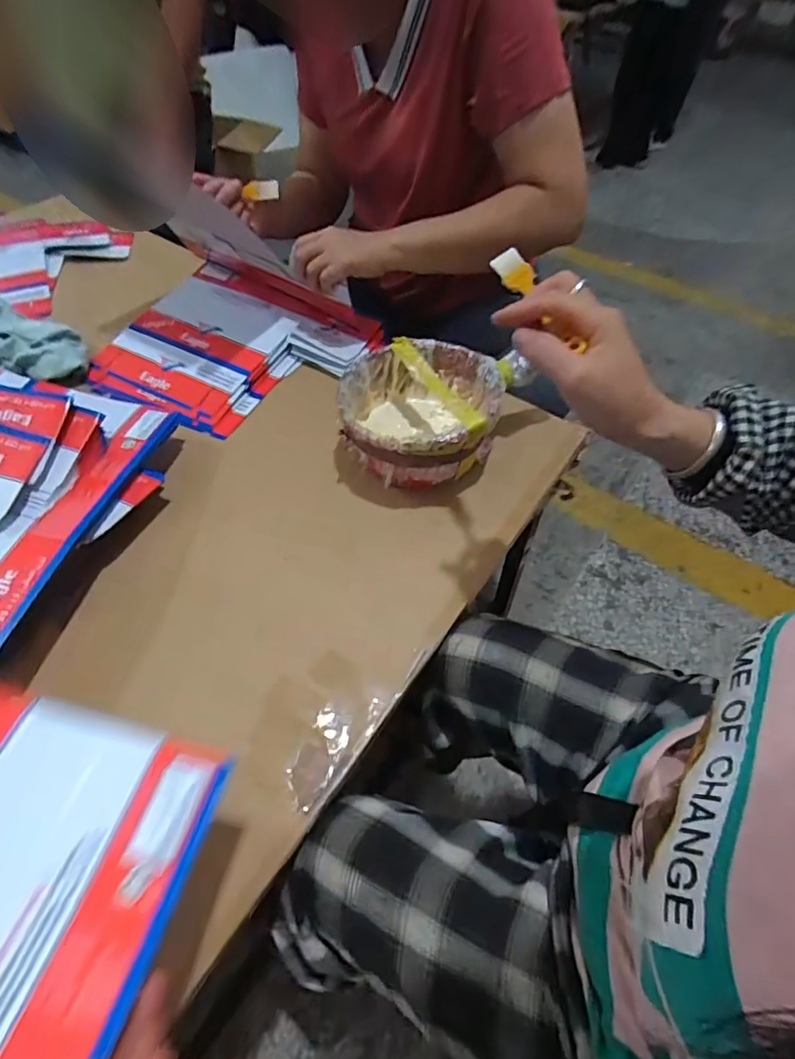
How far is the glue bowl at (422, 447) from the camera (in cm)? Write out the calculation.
Edge pixels: (336, 402), (503, 402)
Actual span ≈ 20.6 cm
Span in the image = 503 - 336 = 167 px
Focal length ≈ 510 px
Distance = focal length * actual span / span in the image = 510 * 20.6 / 167 = 62.9 cm
